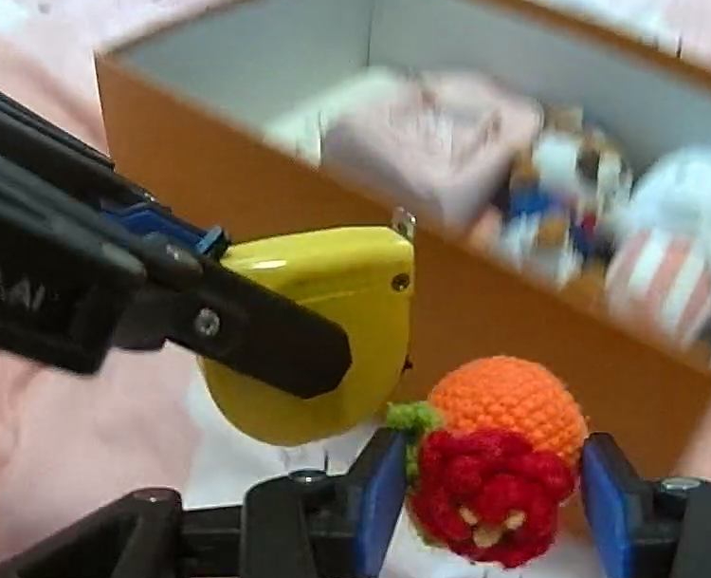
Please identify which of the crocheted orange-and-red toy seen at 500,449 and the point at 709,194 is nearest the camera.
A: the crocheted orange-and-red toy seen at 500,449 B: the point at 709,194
A

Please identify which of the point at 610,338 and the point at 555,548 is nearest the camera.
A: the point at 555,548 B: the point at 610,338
B

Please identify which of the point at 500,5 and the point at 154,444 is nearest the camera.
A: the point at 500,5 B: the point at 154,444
B

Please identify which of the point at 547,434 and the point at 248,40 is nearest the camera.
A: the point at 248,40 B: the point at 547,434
B

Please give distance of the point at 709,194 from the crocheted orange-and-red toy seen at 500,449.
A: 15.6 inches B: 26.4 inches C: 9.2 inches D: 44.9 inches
C

